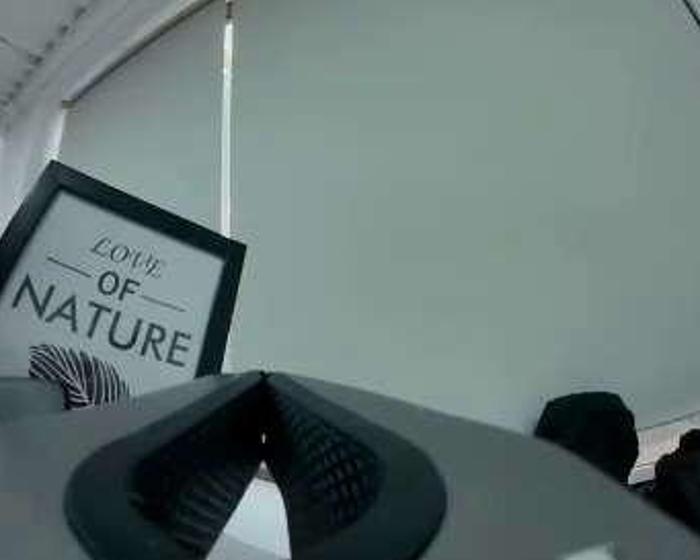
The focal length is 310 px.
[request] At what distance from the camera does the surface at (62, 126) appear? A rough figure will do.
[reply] Around 146 cm
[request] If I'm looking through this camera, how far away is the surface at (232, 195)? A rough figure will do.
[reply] Around 98 cm
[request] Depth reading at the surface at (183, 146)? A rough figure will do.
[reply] Around 105 cm
